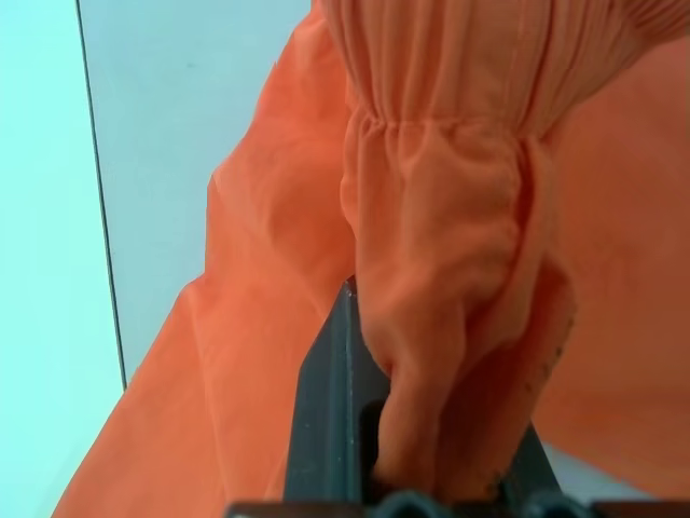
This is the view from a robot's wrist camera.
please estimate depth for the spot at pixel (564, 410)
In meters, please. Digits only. 0.158
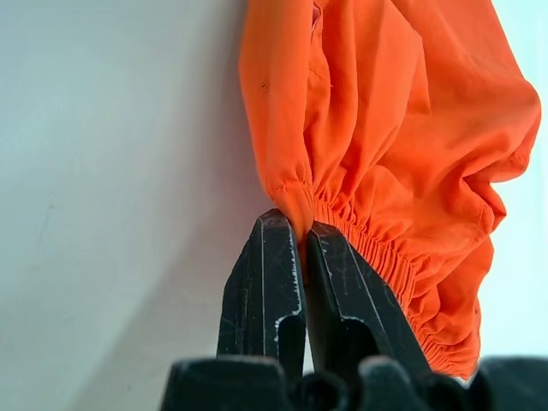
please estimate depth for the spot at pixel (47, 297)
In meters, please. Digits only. 0.092
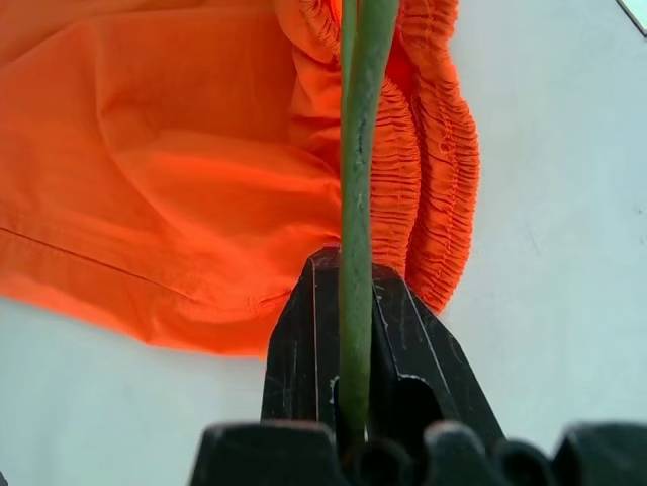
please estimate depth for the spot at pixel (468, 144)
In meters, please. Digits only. 0.111
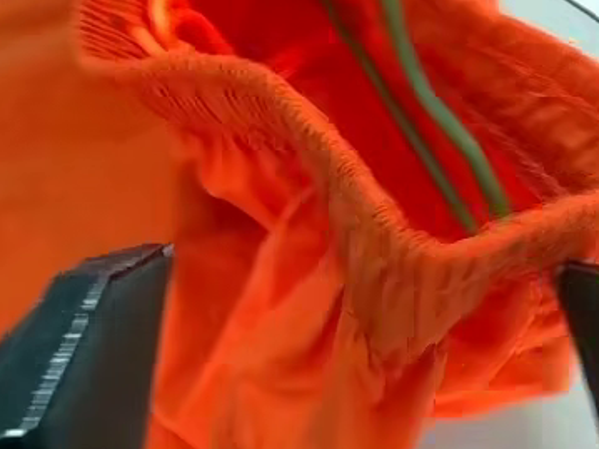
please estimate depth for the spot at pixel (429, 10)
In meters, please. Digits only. 0.128
